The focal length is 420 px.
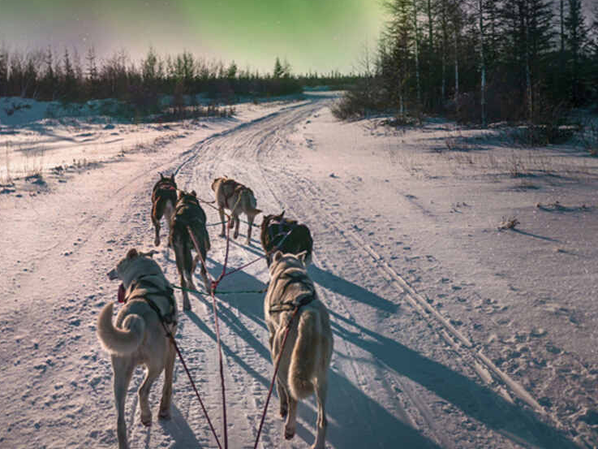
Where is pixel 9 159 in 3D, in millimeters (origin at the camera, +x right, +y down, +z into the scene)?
(-12906, -2893, 17257)

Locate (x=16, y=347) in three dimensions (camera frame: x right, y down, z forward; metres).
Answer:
(-2.92, 1.26, 4.06)

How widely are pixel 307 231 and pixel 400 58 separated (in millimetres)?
28063

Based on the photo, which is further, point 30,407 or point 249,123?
point 249,123

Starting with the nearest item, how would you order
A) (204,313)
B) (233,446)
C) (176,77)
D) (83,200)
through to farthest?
1. (233,446)
2. (204,313)
3. (83,200)
4. (176,77)

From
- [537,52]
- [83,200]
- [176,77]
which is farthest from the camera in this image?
[176,77]

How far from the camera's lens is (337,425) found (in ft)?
11.1

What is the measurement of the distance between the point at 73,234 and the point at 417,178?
379 inches

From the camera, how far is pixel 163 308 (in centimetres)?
331

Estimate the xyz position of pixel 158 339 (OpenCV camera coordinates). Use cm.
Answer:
(-108, 87, 309)

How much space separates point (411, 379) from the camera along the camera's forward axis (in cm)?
395

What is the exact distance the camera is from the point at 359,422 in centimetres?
341

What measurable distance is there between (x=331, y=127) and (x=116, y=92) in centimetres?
3211

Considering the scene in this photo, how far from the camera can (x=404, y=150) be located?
735 inches

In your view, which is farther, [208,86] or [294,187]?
[208,86]

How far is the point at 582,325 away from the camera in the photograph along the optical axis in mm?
4885

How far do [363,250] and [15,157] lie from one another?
59.5 feet

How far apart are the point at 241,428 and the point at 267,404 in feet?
1.04

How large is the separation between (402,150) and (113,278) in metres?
16.3

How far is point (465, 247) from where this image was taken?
7307 millimetres

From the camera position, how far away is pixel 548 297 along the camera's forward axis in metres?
5.54

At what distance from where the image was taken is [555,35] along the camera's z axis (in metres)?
30.2

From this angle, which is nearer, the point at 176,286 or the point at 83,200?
the point at 176,286
